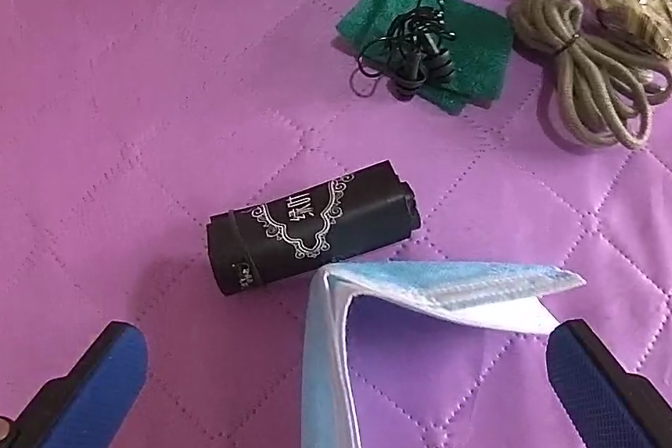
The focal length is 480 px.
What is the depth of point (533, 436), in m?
0.17
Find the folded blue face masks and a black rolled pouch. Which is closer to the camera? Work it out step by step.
Folded blue face masks: pixel (325, 379), depth ≈ 13.6 cm
Black rolled pouch: pixel (313, 225), depth ≈ 17.1 cm
Comparison: 13.6 < 17.1
Answer: folded blue face masks
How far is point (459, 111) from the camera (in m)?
0.22
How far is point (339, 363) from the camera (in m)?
0.13
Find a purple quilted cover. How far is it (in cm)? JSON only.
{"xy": [37, 37], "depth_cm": 22.5}
